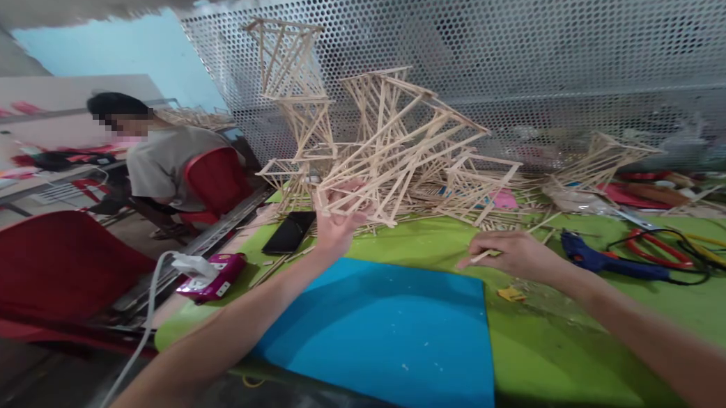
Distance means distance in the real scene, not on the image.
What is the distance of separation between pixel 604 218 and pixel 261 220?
2.518ft

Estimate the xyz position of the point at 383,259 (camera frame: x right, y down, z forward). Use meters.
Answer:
(0.038, 0.136, 0.390)

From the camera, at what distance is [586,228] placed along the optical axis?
0.431 meters

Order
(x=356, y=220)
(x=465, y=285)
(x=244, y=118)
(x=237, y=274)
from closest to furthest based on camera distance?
(x=356, y=220) → (x=465, y=285) → (x=237, y=274) → (x=244, y=118)

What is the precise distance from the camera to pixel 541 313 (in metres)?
0.275

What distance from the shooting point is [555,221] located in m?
0.449

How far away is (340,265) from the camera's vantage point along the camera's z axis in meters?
0.385

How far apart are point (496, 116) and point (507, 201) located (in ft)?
1.141

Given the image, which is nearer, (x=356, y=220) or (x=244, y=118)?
(x=356, y=220)

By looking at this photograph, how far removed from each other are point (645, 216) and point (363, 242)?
0.593 m

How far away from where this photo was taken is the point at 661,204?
0.473 metres

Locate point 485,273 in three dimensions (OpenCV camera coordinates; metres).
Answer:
(0.203, 0.154, 0.348)

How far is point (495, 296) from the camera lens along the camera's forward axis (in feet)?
0.997

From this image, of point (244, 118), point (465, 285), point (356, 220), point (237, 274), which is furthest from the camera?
point (244, 118)

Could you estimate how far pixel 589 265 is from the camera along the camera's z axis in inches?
12.98

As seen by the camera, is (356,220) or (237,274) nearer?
(356,220)

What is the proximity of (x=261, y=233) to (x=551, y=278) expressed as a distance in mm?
526

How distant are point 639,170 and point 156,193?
1.838 metres

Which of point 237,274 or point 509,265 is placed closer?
point 509,265

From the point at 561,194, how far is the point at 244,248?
748 millimetres

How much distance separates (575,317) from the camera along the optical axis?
26.8 centimetres

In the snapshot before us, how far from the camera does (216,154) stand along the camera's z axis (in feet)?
4.182

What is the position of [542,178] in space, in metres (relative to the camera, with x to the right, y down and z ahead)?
(0.500, -0.090, 0.612)
